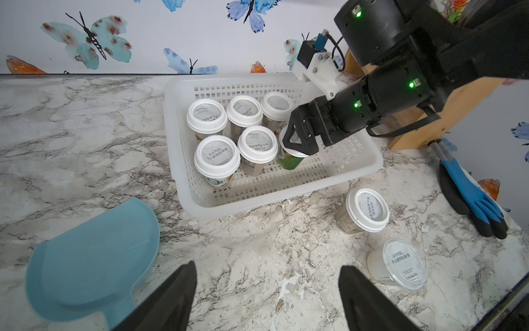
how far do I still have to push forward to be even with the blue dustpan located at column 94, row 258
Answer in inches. 5 inches from the fingertips.
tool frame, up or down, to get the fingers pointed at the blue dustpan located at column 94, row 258 It's down in the gripper's frame.
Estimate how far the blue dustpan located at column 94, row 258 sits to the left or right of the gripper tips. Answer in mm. Best guess: 244 millimetres left.
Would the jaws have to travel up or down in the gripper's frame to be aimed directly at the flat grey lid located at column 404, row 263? The gripper should go down.
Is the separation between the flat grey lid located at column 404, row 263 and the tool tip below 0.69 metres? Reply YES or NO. YES
